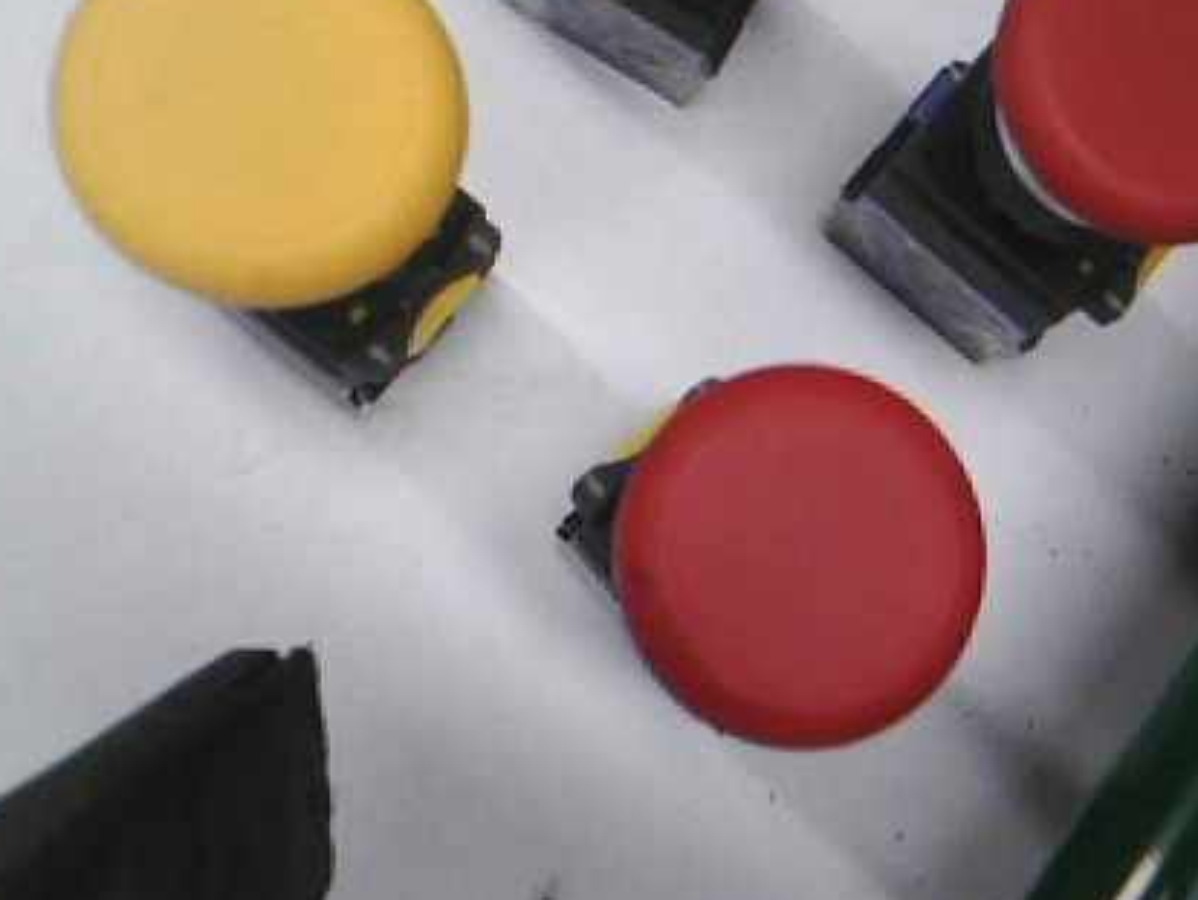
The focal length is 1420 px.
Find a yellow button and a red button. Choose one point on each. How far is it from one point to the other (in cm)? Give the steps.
Yellow button: pixel (261, 114), depth ≈ 13.6 cm
Red button: pixel (797, 533), depth ≈ 14.1 cm
Gap in the image plane ≈ 6.5 cm
Depth gap = 14.1 - 13.6 = 0.5 cm
Total distance = sqrt(gap in the image plane^2 + depth gap^2) = sqrt(6.5^2 + 0.5^2) = 6.5 cm
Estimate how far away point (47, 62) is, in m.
0.204
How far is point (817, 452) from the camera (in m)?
0.143
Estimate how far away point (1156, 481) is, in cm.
23.1
